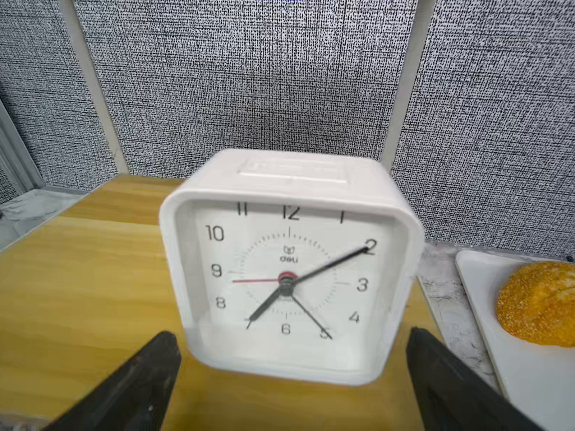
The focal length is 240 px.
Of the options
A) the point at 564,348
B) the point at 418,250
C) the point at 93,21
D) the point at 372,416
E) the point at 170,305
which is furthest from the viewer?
the point at 93,21

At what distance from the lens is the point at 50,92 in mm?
490

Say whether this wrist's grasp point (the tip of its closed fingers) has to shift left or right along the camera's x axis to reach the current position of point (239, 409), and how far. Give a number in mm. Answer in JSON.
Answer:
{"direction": "left", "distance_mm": 24}

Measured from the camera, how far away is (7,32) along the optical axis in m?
0.446

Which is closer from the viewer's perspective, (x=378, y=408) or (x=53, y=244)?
(x=378, y=408)

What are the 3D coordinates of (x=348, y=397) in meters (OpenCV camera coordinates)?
(0.028, 0.077, 0.111)

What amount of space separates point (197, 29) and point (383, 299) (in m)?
0.465

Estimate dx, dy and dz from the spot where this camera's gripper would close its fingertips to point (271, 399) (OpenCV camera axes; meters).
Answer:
(-0.010, 0.030, 0.015)

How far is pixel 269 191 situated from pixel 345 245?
0.034 metres

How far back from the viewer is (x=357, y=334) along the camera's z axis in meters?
0.108

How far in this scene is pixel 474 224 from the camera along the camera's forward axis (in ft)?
1.468

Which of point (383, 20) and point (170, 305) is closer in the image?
point (170, 305)

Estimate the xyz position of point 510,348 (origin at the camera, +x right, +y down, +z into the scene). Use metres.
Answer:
(0.272, 0.150, 0.291)

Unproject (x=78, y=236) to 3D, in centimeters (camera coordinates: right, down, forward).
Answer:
(-16.2, 1.5, 19.1)

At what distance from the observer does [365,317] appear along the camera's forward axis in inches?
4.04

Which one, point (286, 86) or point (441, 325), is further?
point (286, 86)

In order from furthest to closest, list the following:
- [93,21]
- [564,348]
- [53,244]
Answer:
[93,21] > [564,348] > [53,244]

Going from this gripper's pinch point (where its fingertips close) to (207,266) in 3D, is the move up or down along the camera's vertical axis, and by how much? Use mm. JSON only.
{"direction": "up", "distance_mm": 29}

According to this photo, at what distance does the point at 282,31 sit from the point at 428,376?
426mm

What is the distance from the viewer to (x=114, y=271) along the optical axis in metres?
0.167

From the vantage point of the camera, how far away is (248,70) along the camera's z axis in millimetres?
402

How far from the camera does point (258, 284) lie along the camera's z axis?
0.103 meters

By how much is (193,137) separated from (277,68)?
0.670ft

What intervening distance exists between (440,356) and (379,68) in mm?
378

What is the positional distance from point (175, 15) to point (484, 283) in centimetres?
62.1

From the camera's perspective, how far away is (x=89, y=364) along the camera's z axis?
0.400 feet

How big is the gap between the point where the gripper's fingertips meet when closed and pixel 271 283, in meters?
0.025
